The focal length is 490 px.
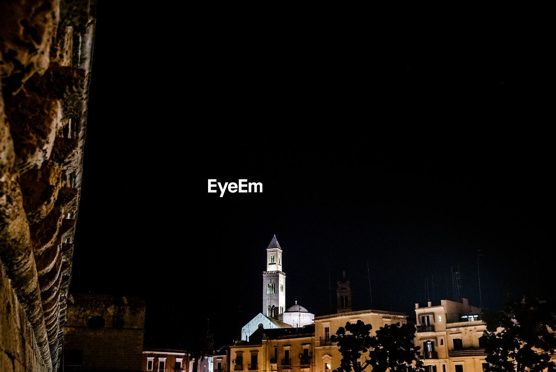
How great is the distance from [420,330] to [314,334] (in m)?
12.0

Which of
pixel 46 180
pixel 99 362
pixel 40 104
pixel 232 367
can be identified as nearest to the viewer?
pixel 40 104

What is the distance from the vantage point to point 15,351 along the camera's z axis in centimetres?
281

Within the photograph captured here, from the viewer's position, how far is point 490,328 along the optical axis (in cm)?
3067

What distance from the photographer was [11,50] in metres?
1.38

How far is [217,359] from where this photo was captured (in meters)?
71.2

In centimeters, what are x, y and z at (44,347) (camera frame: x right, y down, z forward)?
(-277, 192, 581)

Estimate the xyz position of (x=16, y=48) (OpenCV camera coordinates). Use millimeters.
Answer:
(-743, -390, 1391)

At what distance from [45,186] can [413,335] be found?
37.8 m

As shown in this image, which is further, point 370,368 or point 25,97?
point 370,368

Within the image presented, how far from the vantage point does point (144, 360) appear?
53500 millimetres

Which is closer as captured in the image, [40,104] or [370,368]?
[40,104]

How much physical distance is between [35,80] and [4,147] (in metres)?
0.44

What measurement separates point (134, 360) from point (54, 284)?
2738cm

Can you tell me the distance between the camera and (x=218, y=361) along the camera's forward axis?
233 feet

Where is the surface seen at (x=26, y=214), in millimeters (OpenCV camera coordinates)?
(-1062, 119, 2066)

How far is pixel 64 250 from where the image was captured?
4.36 meters

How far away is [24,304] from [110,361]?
27.9 meters

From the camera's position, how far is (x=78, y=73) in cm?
195

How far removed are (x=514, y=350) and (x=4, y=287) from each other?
106 feet

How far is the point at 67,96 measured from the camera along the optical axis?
1965 millimetres

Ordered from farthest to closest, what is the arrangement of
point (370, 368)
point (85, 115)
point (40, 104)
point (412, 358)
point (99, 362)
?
1. point (370, 368)
2. point (412, 358)
3. point (99, 362)
4. point (85, 115)
5. point (40, 104)

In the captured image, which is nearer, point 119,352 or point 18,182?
point 18,182
